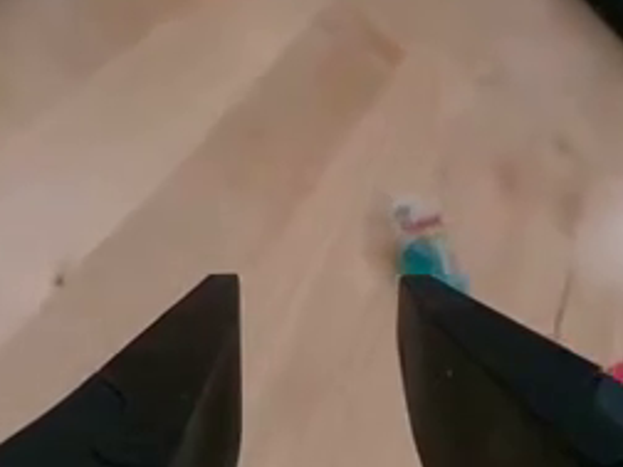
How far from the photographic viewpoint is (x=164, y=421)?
67 mm

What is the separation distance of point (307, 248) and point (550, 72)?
0.305m

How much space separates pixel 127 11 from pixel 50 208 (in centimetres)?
10.4

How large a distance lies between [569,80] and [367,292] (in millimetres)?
311

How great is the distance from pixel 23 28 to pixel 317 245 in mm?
141

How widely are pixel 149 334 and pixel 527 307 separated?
0.341 m

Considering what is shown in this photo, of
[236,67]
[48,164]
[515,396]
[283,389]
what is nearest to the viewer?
[515,396]

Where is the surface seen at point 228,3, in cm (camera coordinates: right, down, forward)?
(-3.9, -10.6, 36.0)

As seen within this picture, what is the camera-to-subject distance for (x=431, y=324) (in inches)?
3.63

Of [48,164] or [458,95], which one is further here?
[458,95]

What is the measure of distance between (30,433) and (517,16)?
550 mm

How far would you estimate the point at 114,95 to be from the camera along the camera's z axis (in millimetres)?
292

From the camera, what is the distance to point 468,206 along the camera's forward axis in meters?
0.411

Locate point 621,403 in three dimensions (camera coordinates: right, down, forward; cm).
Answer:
(2.7, 1.5, 7.3)

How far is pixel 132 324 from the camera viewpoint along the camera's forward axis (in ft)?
0.835

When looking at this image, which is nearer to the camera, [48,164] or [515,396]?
[515,396]

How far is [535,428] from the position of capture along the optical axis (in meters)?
0.069

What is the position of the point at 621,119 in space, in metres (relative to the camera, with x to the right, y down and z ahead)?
(0.222, -0.083, 0.592)

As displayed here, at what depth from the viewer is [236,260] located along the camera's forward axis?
294 mm

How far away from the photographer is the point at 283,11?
1.264 ft

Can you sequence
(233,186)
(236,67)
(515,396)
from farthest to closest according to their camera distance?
(236,67), (233,186), (515,396)

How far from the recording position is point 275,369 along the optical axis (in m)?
0.284
